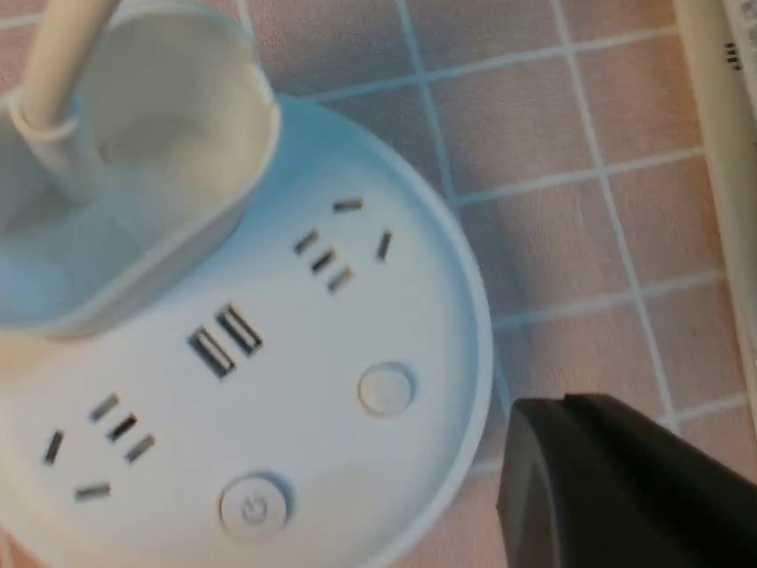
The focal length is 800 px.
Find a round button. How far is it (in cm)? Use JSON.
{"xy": [253, 502], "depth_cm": 18.0}
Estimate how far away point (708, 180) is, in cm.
23.2
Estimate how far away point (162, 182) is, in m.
0.186
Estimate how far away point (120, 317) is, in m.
0.178
